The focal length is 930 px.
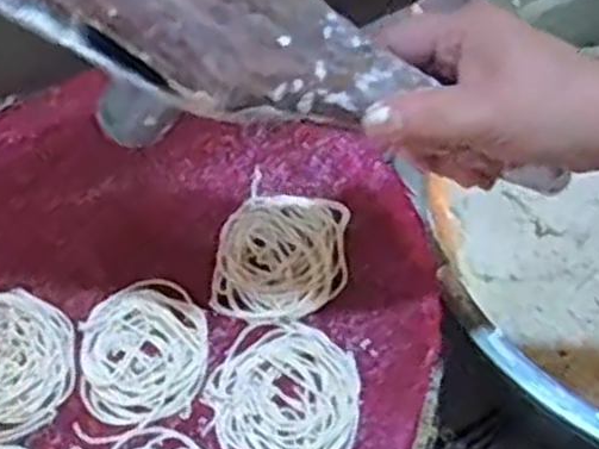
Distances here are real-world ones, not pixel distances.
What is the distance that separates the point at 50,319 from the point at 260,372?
4.52 inches

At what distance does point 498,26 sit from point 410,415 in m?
0.192

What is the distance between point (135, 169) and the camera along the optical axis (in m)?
0.535

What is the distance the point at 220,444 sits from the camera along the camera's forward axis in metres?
0.455

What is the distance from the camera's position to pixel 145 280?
0.499 m

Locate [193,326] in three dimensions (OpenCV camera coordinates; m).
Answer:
(-0.056, 0.053, 0.485)

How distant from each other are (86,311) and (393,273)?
0.165m

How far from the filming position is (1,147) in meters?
0.543

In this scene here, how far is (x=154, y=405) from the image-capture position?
0.466 metres

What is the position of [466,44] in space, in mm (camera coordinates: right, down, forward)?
(68, -74, 379)

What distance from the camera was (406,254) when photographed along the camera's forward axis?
49.1cm

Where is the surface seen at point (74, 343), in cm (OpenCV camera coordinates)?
(-11.7, 6.2, 48.1)

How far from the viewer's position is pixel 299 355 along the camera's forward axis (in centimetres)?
47.5

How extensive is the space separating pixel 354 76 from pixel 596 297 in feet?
1.145

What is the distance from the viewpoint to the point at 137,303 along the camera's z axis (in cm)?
49.2

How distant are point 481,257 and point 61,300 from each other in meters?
0.304

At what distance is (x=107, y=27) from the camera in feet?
1.075
